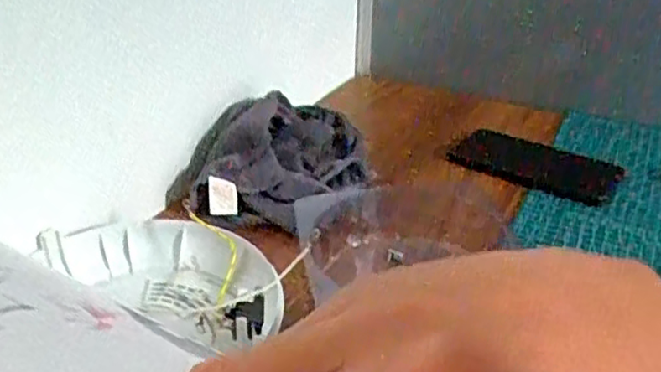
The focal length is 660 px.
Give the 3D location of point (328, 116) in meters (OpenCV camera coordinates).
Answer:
(-0.002, -0.078, 0.741)

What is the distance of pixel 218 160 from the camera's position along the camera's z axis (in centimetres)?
63.7

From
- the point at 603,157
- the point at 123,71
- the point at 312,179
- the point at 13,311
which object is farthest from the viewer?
the point at 123,71

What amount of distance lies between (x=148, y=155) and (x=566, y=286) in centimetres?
96.6

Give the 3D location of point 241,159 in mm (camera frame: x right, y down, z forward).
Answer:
(-87, -26, 646)

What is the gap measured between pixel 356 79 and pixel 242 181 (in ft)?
1.358

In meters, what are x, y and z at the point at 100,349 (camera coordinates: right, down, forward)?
(-0.064, 0.046, 0.185)

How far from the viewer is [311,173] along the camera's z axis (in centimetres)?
66.3

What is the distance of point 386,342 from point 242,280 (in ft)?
1.280

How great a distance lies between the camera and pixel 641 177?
2.215ft

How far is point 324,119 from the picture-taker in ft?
2.402

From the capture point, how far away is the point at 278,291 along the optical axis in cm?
47.2

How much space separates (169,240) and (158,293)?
0.176 feet

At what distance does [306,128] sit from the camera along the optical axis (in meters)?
0.711

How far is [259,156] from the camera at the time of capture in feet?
2.159

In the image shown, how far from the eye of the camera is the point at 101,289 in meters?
0.532

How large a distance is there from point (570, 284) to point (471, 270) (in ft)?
0.110

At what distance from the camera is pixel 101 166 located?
1087 millimetres

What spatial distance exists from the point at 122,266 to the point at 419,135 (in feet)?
1.363

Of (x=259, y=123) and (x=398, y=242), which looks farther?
(x=259, y=123)

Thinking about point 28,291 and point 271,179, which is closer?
point 28,291

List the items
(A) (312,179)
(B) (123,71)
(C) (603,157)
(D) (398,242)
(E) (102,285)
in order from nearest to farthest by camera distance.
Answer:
1. (E) (102,285)
2. (D) (398,242)
3. (A) (312,179)
4. (C) (603,157)
5. (B) (123,71)

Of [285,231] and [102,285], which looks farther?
[285,231]
